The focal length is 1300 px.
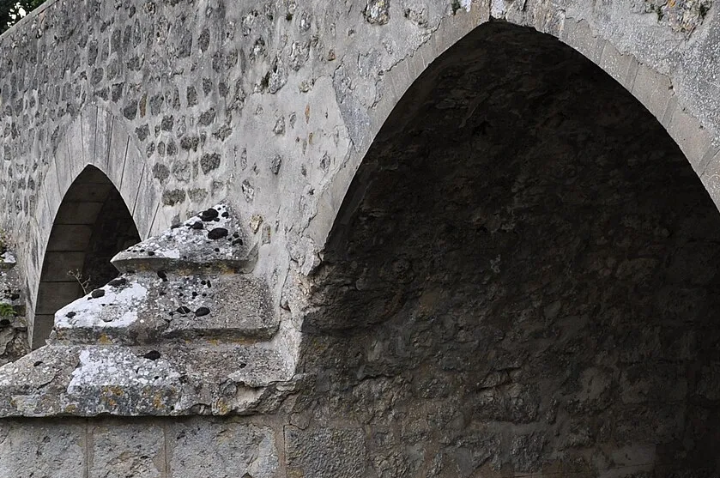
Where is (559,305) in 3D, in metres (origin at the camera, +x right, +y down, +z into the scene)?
(0.85, 0.29, 5.50)

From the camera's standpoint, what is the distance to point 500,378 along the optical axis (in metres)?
5.56

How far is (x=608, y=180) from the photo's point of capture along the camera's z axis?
512 centimetres

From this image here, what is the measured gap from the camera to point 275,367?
17.2 feet

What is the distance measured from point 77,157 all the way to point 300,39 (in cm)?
296

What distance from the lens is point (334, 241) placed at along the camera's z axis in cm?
496

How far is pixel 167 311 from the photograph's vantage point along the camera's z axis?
5.40 metres

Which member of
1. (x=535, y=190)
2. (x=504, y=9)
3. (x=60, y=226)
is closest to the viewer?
(x=504, y=9)

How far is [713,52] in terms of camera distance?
3124mm

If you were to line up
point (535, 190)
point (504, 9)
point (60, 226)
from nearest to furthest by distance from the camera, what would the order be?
point (504, 9), point (535, 190), point (60, 226)

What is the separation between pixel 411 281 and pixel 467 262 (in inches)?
9.7

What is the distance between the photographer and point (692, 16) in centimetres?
320

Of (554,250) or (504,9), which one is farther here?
(554,250)

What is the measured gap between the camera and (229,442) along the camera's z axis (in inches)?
206

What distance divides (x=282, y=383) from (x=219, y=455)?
394mm

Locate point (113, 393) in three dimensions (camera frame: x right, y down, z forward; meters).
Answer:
(-0.96, 0.61, 5.15)

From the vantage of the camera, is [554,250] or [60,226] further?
[60,226]

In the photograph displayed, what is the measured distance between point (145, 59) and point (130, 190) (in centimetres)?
70

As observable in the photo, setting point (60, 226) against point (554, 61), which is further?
point (60, 226)

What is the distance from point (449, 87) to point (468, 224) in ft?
2.54

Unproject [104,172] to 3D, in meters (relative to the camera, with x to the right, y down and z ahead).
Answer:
(-1.41, -0.36, 7.35)

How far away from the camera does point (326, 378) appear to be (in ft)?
17.2

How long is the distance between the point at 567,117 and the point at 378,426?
1.55 m
